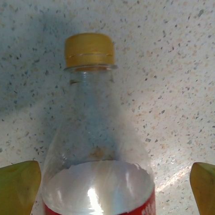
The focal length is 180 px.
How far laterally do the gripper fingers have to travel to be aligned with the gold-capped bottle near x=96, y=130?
From here, 1.5 cm left.

